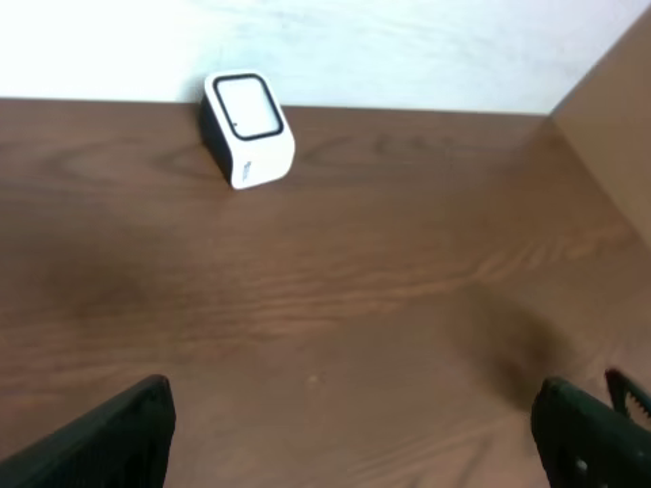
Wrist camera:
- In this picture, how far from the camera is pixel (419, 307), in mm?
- 569 millimeters
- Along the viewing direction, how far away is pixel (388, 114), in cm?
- 77.4 centimeters
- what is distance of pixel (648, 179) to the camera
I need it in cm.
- 85.0 centimeters
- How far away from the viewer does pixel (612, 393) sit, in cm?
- 38.9 centimeters
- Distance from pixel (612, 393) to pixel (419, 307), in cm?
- 23.6 centimeters
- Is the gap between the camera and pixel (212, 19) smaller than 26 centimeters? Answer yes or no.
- no
